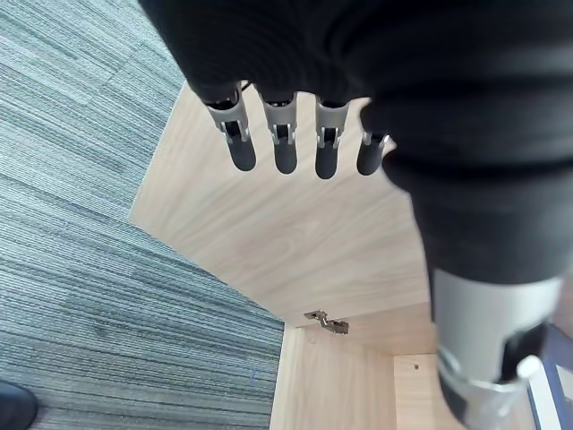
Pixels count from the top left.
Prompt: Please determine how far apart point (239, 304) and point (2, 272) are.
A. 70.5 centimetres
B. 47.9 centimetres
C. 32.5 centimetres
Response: C

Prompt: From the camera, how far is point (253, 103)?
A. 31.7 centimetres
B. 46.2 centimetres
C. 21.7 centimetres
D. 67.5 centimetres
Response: C

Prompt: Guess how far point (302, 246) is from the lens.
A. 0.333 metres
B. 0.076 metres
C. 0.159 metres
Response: A

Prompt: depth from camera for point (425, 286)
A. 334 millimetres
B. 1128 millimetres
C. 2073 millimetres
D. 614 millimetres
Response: A

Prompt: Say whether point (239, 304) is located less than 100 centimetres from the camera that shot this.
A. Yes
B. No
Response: A

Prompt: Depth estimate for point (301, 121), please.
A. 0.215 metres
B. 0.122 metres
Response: A

